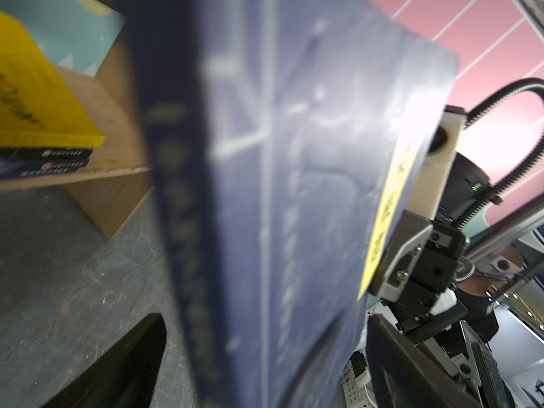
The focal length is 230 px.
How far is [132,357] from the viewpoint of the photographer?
0.077m

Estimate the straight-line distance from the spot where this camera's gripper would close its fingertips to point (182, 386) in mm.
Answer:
419

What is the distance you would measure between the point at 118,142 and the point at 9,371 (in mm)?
292

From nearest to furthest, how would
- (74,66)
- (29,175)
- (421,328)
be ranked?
1. (29,175)
2. (421,328)
3. (74,66)

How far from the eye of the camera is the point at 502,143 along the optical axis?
23.60 inches

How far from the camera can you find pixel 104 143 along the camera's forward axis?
30.7 centimetres

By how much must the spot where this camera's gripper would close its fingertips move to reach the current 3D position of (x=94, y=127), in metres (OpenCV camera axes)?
(-0.179, -0.122, 0.130)

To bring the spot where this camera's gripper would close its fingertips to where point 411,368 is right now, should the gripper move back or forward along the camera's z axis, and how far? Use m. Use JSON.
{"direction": "back", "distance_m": 0.032}

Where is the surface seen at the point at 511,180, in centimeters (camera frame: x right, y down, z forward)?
(21.7, -2.0, 21.4)

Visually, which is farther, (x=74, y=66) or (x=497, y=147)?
(x=497, y=147)

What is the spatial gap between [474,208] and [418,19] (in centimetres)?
55.8

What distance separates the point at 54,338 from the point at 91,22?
0.581m

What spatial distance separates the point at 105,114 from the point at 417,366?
449 mm

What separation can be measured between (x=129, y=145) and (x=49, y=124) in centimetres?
16.4

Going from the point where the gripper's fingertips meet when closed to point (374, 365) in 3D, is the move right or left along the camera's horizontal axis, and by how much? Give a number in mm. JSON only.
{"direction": "right", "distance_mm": 41}

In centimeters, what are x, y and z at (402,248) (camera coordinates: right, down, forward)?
(8.4, 2.7, 15.1)

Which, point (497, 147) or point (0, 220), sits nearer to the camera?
point (0, 220)

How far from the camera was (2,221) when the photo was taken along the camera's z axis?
34.4 centimetres

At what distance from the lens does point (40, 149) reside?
0.601 feet

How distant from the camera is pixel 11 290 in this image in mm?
307

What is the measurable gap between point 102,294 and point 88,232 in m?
0.123

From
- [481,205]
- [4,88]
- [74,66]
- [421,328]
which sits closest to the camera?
[4,88]

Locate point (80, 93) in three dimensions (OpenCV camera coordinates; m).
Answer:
(-0.295, -0.159, 0.335)

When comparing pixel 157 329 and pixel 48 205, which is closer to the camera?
pixel 157 329

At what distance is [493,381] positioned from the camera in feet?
1.727

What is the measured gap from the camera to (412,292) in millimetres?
189

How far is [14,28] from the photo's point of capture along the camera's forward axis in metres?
0.210
